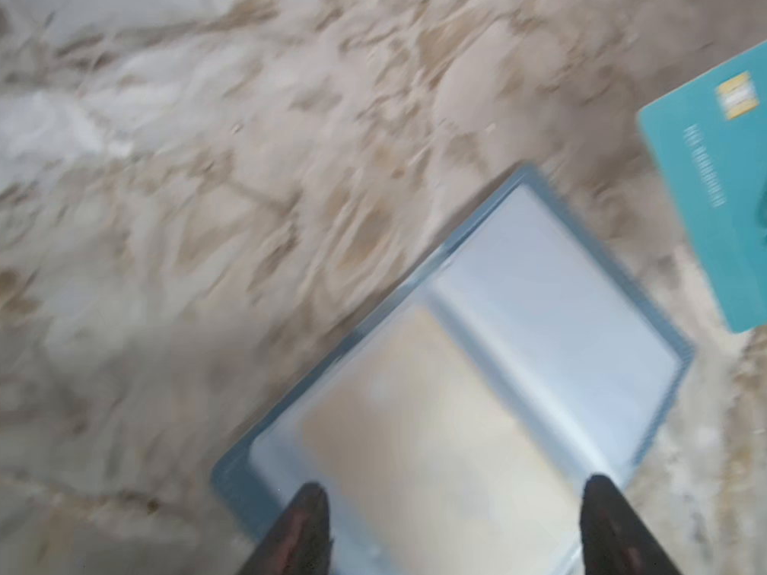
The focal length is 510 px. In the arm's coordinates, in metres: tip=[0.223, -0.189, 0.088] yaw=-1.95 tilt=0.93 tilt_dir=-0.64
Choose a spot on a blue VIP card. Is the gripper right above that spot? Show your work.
Blue VIP card: pixel (730, 131)
Spot straight below the gripper: (370, 499)
Gap right in the picture ≈ 0.090 m
Gap up in the picture ≈ 0.094 m
Picture right, in the arm's axes = (cos(yaw), sin(yaw)) = (cos(-1.95), sin(-1.95)) = (-0.370, -0.929)
Picture up, in the arm's axes = (-sin(yaw), cos(yaw)) = (0.929, -0.370)
Move = gap right · picture right + gap up · picture up = 0.090 · (-0.370, -0.929) + 0.094 · (0.929, -0.370) = (0.054, -0.118) m
Target = tip + move = (0.223, -0.189) + (0.054, -0.118) = (0.277, -0.307) m
Distance to move = √(0.054² + (-0.118)²) = 0.130 m
Lined up (within 0.02 m)? 0.130 ≥ 0.02, so no
